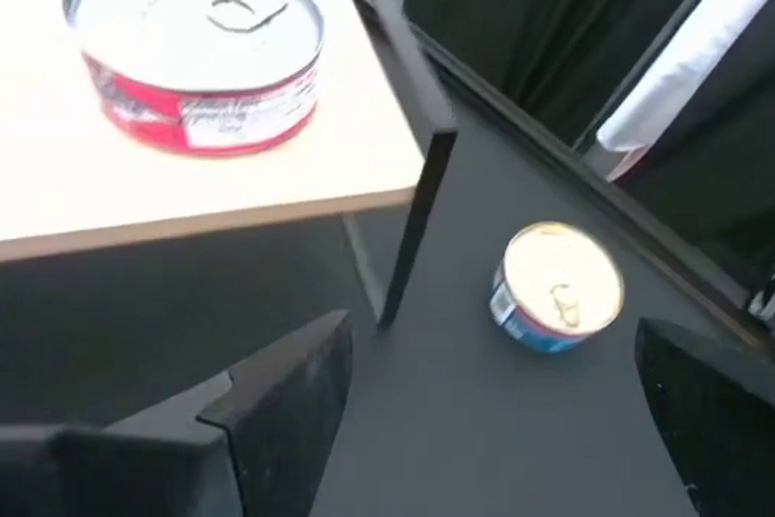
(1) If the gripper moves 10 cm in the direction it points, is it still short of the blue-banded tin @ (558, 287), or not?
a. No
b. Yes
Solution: b
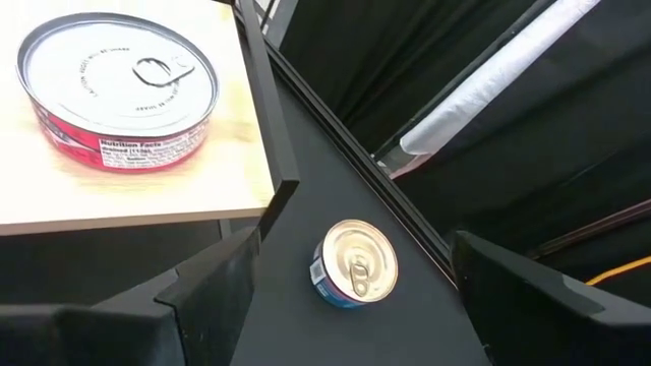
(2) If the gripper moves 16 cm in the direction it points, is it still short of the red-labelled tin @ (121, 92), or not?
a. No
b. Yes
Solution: a
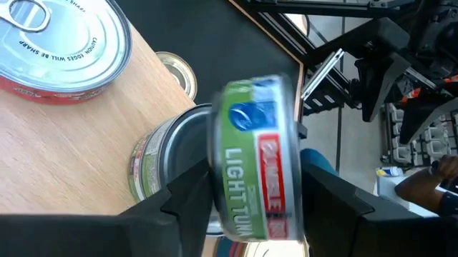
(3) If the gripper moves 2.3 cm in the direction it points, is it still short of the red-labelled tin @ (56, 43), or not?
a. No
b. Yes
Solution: b
